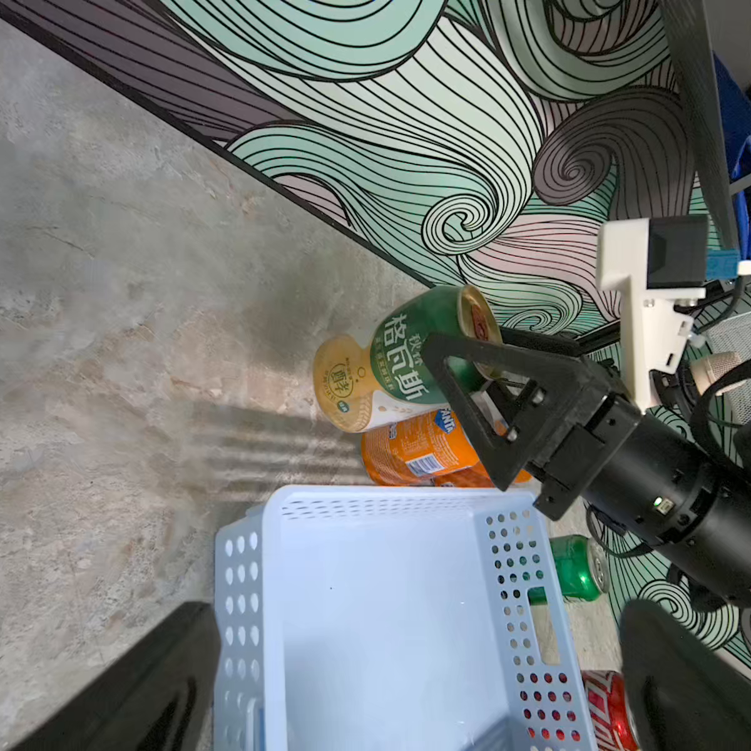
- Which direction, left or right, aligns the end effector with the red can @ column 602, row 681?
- right
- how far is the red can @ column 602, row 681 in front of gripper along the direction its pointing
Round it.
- 8 inches
